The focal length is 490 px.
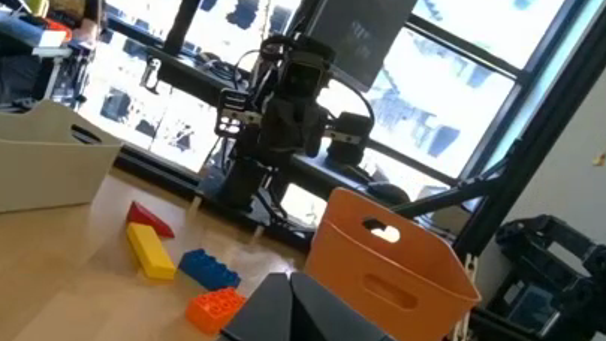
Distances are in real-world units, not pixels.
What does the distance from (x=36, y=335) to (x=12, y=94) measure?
2059 mm

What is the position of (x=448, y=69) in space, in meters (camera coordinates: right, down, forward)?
(1.016, -0.711, 3.692)

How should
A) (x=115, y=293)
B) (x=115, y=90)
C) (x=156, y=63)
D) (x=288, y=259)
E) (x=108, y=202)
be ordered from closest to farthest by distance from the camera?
(x=115, y=293), (x=108, y=202), (x=288, y=259), (x=156, y=63), (x=115, y=90)

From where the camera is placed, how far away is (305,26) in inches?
40.66

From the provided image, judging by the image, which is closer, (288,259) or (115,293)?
(115,293)

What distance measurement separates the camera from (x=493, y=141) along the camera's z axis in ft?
12.418

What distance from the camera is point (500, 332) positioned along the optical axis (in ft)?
2.735

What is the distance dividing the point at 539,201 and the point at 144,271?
323.0 centimetres

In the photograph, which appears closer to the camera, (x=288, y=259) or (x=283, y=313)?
(x=283, y=313)

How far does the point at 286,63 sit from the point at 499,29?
3.401 metres

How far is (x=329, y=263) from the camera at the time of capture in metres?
0.520

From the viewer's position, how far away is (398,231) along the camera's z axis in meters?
0.766

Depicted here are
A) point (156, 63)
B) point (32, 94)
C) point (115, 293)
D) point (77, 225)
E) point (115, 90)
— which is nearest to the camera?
point (115, 293)

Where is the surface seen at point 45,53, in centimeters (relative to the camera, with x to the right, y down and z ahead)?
(-108.8, -50.0, 195.7)

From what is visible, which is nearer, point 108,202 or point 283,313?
point 283,313

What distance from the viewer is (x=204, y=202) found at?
75.4 cm

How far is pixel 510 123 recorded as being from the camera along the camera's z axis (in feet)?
12.177

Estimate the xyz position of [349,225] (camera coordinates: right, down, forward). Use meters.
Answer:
(0.069, 0.086, 0.765)

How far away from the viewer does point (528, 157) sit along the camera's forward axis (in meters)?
0.767

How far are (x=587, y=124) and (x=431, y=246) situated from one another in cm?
290.5

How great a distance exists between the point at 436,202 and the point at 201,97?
68.4 cm

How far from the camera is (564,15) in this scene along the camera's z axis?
11.795ft

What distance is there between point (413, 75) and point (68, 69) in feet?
7.800
